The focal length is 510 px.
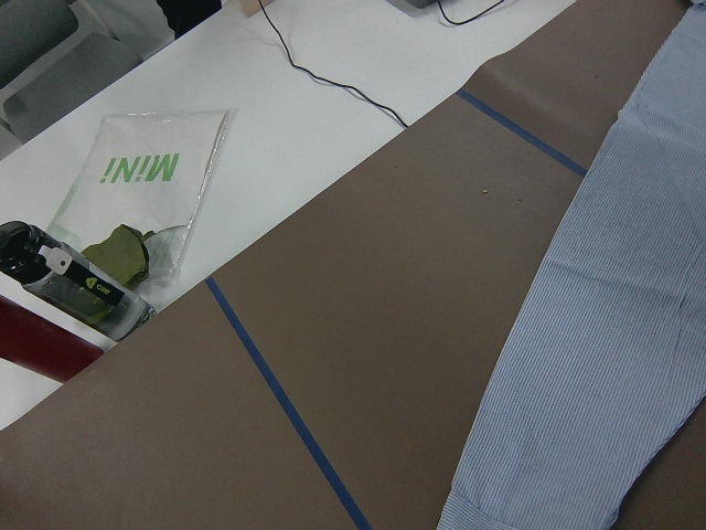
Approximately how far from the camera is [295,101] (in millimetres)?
902

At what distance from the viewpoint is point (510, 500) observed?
0.421 m

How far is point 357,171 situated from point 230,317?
237 mm

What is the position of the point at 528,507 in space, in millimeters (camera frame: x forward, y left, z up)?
(414, -142, -194)

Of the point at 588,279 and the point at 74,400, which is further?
the point at 74,400

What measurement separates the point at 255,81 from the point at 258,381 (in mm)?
634

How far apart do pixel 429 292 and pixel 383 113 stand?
0.406 metres

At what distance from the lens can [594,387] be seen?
17.65 inches

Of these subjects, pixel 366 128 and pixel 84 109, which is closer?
pixel 366 128

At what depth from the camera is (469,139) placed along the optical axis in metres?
0.622

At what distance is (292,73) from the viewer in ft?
3.090

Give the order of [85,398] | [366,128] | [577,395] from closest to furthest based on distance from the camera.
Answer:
[577,395] < [85,398] < [366,128]

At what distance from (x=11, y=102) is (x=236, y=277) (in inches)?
67.14

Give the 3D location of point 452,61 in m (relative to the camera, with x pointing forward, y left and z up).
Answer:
(0.851, -0.164, 0.343)

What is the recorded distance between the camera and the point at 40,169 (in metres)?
0.990

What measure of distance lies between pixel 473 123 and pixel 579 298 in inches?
10.31

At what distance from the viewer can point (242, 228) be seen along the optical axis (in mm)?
785

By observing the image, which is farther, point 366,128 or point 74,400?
point 366,128

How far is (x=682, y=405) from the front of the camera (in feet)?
1.384

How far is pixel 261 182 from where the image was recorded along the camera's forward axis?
2.700 feet

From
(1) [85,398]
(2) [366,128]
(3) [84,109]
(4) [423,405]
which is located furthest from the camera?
(3) [84,109]

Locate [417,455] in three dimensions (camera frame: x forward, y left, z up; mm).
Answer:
(461, -57, -168)

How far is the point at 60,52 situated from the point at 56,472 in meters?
1.860
